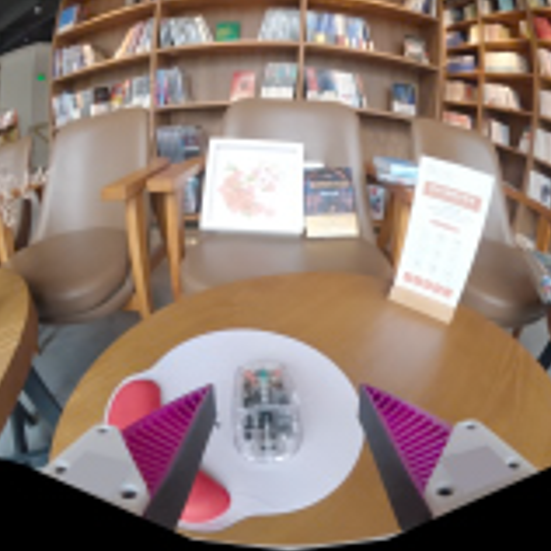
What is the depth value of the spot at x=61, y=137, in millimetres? ~863 mm.
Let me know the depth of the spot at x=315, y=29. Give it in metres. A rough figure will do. ~1.33 m.
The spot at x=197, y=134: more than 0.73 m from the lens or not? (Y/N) Y.
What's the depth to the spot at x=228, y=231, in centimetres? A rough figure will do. ~89 cm.
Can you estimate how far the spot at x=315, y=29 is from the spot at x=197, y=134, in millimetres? ~982 mm.
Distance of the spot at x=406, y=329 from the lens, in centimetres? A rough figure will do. ~39 cm.
